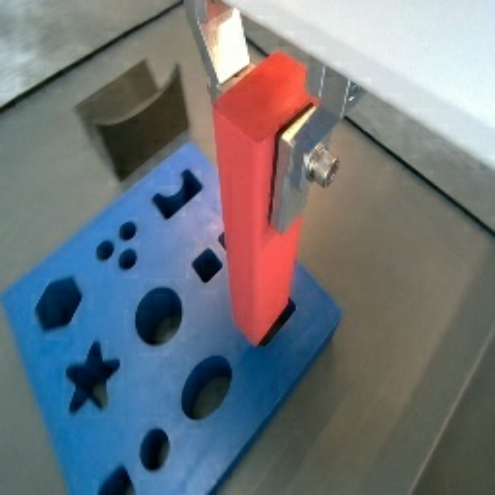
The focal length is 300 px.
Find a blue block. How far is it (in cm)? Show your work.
Position in the image: (120, 333)
Opposite edges: (66, 243), (247, 448)
Size in the image = √((247 - 66)² + (448 - 243)²) = 273 px
Actual size ≈ 22.8 cm
Depth = focal length · actual size / size in the image = 300 · 22.8 / 273 = 25.1 cm
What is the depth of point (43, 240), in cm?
36.8
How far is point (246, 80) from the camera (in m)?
0.13
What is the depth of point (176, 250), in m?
0.30
